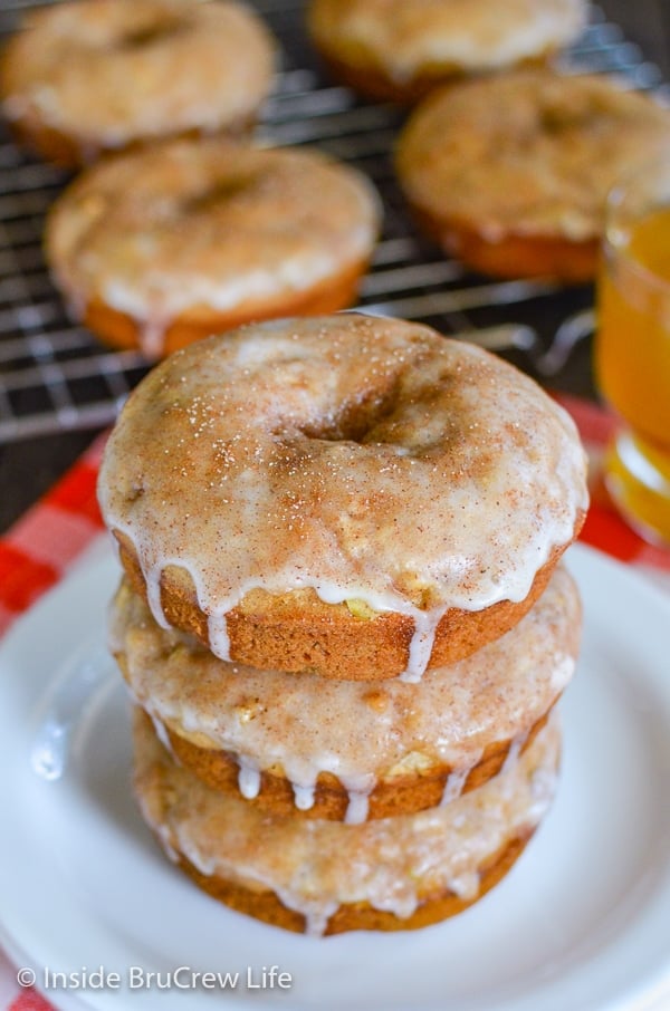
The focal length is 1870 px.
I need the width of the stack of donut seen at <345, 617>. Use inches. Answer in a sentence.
The breadth of the stack of donut seen at <345, 617> is about 3.3 inches.
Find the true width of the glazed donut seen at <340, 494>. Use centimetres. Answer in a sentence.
The glazed donut seen at <340, 494> measures 8.4 centimetres across.
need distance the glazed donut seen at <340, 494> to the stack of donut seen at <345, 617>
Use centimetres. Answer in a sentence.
The Euclidean distance from the glazed donut seen at <340, 494> to the stack of donut seen at <345, 617> measures 2.1 centimetres.
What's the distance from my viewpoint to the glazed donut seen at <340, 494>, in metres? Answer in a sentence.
Measured from the camera, the glazed donut seen at <340, 494> is 0.317 metres away.
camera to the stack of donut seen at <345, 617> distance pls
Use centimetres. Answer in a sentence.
The stack of donut seen at <345, 617> has a depth from the camera of 31.5 centimetres.
